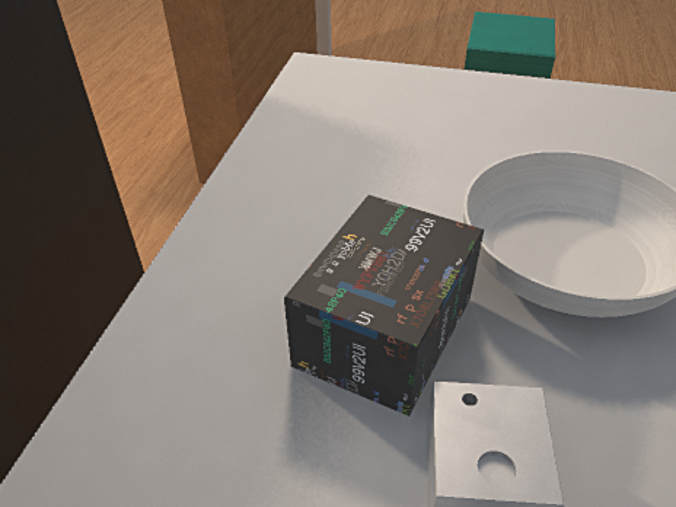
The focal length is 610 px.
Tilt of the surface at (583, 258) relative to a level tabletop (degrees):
0°
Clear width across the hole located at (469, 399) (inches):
0.3 inches
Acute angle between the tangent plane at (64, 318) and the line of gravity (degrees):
0°
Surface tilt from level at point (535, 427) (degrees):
0°
